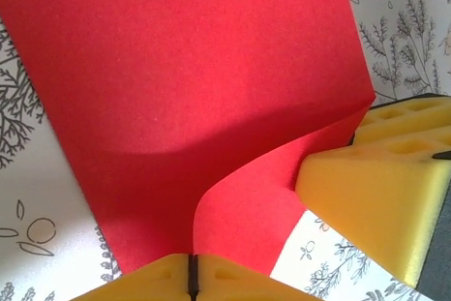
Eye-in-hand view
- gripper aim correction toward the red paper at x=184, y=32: Left 0.3 centimeters, up 5.1 centimeters
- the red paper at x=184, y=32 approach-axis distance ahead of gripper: 4.1 centimeters
